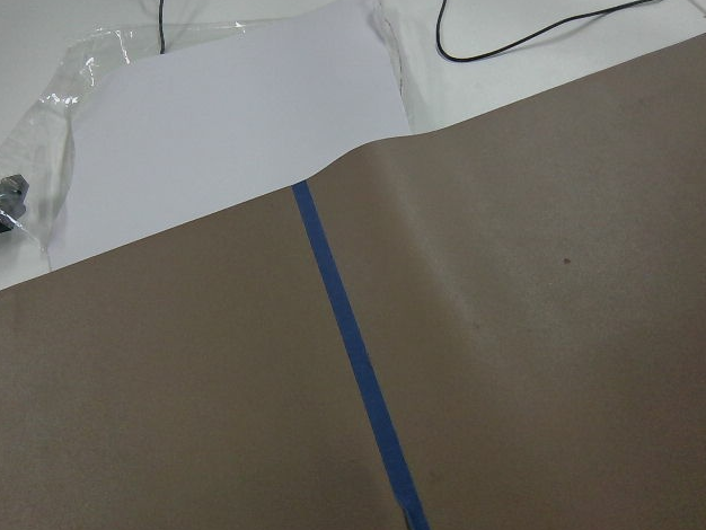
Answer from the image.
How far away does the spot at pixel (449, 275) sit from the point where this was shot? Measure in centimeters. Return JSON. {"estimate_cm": 28.6}
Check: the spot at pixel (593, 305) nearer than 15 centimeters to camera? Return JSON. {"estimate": false}
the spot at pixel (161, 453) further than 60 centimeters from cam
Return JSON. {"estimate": false}
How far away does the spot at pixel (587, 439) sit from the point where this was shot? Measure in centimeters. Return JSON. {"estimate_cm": 23.4}
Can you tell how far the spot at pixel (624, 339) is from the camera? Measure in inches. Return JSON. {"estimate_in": 10.0}
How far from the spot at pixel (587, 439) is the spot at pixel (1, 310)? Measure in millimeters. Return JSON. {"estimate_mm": 343}
